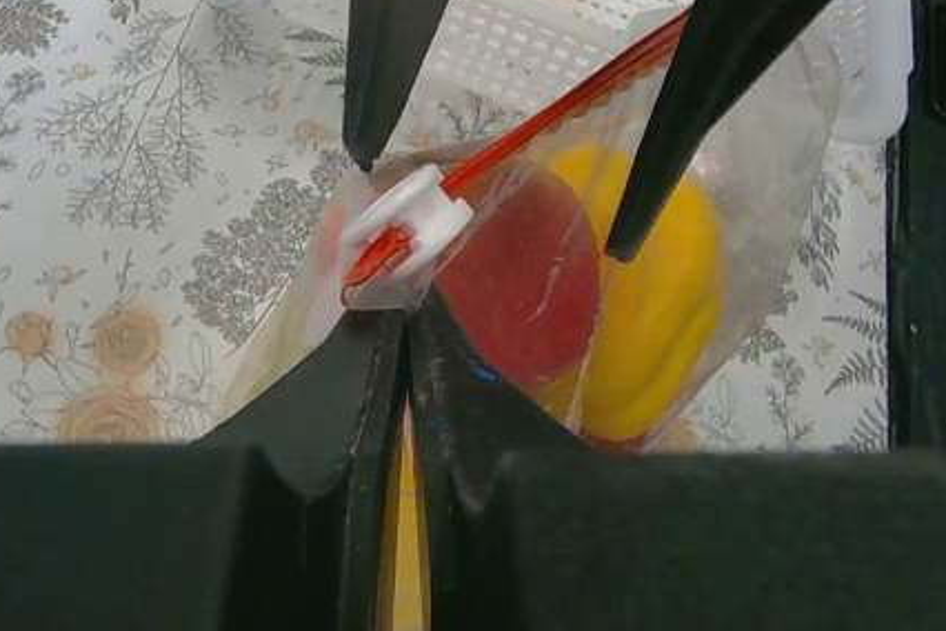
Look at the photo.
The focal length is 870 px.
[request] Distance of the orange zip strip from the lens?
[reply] 5.1 inches
